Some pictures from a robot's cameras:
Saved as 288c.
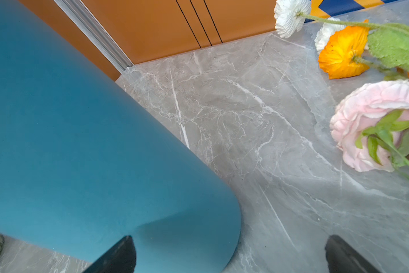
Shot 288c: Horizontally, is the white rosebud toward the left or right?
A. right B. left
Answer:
A
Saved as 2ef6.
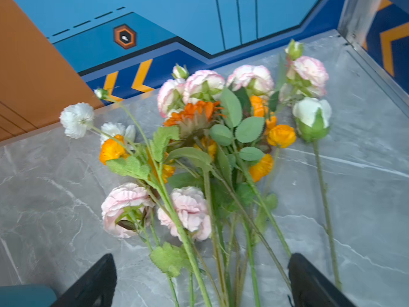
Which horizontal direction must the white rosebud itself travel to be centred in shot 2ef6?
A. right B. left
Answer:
A
